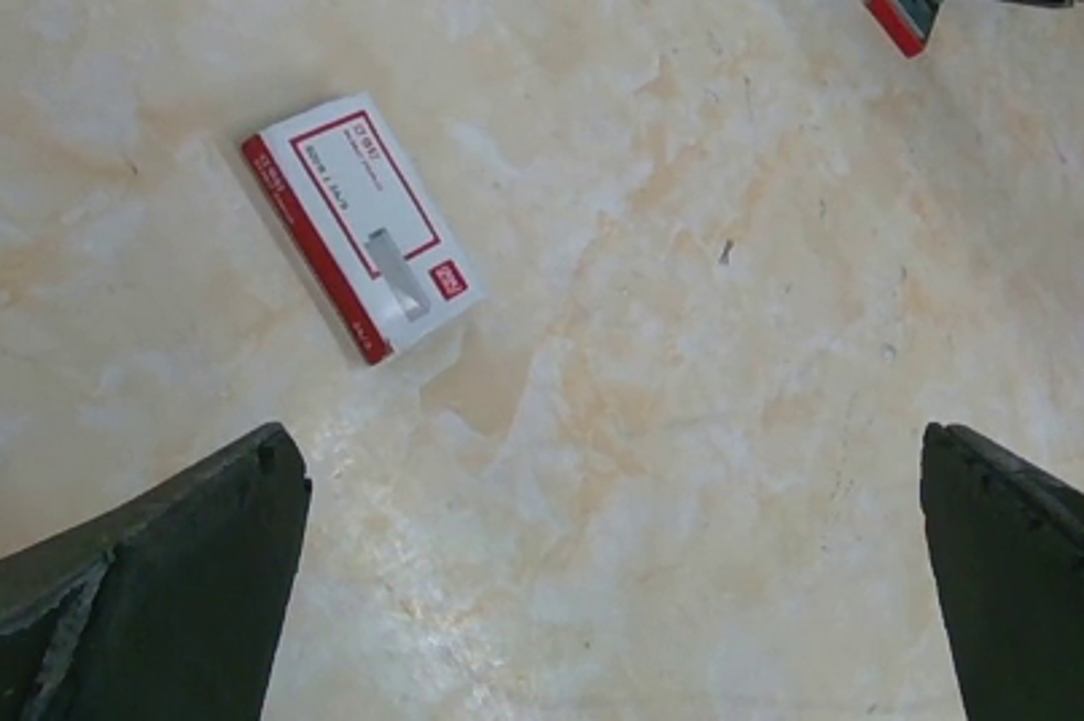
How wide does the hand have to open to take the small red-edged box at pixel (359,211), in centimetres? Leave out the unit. 4.0
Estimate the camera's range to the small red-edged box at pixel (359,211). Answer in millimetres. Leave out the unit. 284
